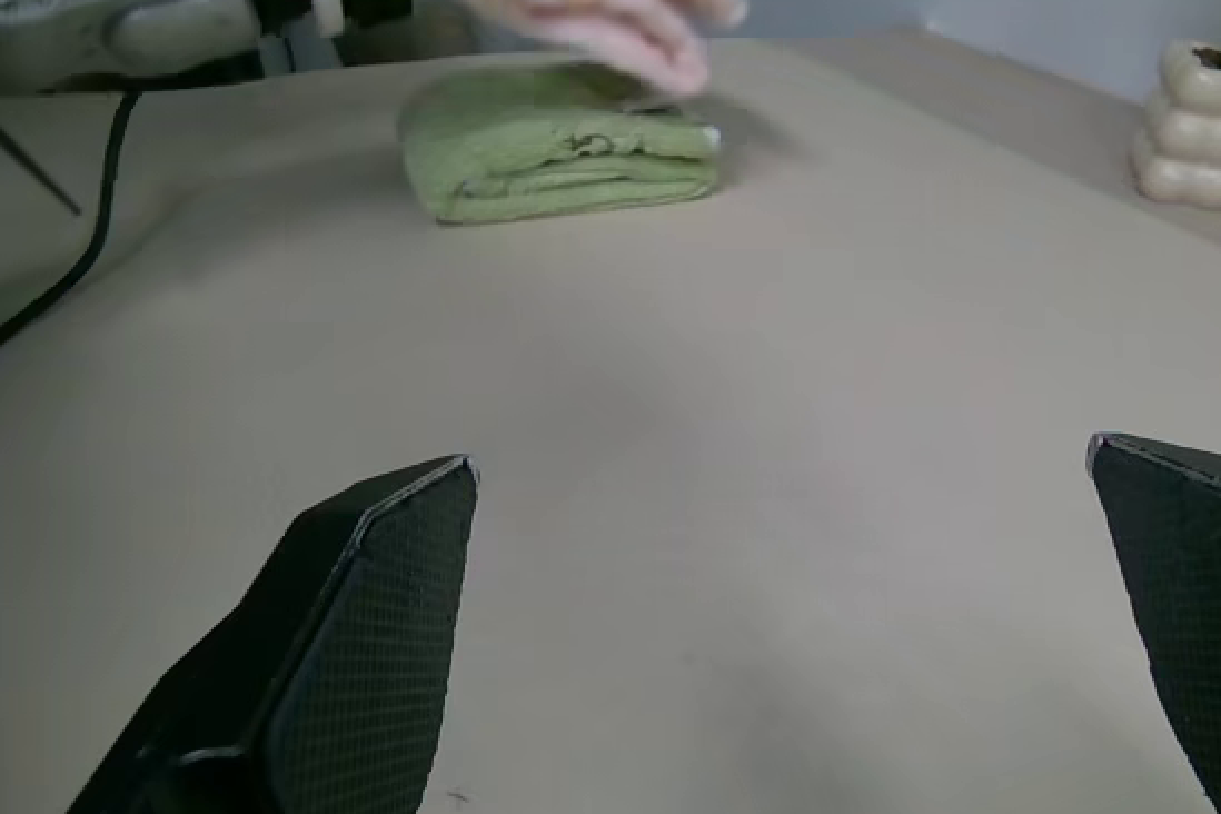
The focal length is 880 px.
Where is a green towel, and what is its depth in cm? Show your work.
Pixel: (517, 141)
Edges: (405, 155), (697, 122)
Size in pixels = sqrt((697 - 405)**2 + (155 - 122)**2) = 294 px
Physical size ~ 15.8 cm
Distance from the camera = focal length * physical size / size in pixels = 880 * 15.8 / 294 = 47.3 cm
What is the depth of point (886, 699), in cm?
22.7
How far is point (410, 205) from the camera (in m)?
0.47
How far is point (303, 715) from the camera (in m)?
0.06
